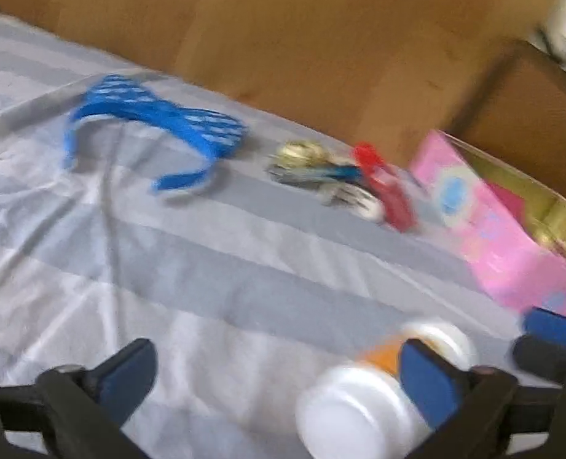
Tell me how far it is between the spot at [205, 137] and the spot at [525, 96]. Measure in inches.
19.6 inches
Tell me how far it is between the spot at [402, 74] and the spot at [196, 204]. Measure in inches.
16.1 inches
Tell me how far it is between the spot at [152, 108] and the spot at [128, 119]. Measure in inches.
1.0 inches
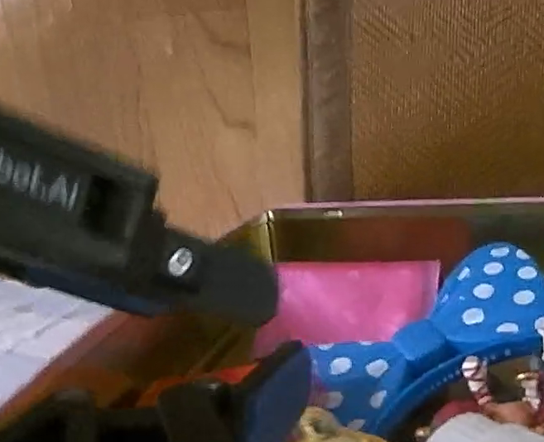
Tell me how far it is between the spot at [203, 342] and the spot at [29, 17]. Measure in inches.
11.9 inches
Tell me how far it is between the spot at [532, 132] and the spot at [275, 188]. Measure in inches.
7.2 inches
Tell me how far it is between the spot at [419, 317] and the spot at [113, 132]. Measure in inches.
11.4 inches
